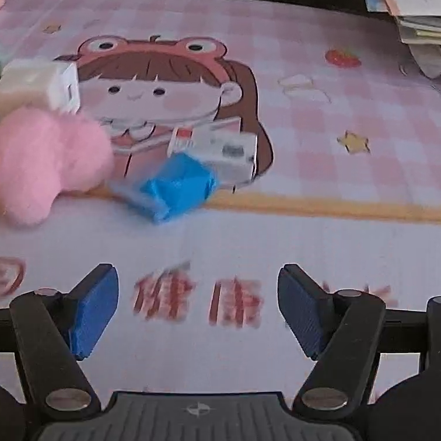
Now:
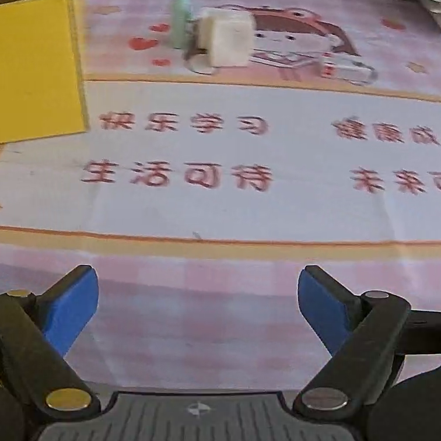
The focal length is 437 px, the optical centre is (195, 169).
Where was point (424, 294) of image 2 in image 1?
out of view
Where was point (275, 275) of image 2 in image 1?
out of view
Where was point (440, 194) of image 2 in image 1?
out of view
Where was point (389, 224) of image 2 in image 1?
out of view
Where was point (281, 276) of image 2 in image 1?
out of view
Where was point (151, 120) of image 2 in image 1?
out of view
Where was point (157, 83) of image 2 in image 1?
out of view
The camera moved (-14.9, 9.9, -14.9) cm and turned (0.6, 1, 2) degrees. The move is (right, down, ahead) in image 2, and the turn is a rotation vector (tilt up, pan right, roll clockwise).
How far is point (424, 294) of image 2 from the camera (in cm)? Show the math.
Same point in image 1: out of view, so can't triangulate
Estimated depth ≈ 23.5 cm
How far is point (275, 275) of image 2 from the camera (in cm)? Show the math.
Same point in image 1: out of view, so can't triangulate
Estimated depth ≈ 24.8 cm
